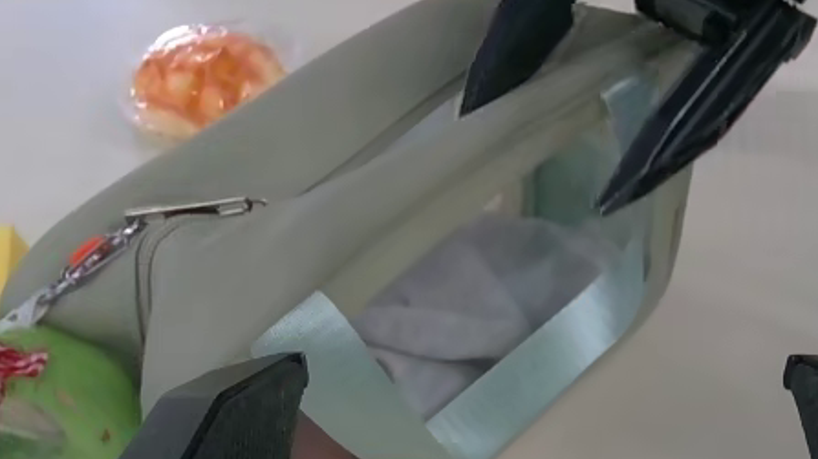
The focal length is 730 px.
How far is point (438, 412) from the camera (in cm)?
25.4
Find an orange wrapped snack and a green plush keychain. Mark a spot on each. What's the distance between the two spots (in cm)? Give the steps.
Orange wrapped snack: pixel (198, 75), depth ≈ 42.5 cm
Green plush keychain: pixel (11, 403), depth ≈ 18.7 cm
Difference across the image ≈ 17.6 cm
Depth difference = 42.5 − 18.7 = 23.8 cm
Straight-line distance = √(difference across the image² + depth difference²) = √(17.6² + 23.8²) = 29.6 cm
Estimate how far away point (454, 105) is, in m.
0.247
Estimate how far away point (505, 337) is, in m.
0.280
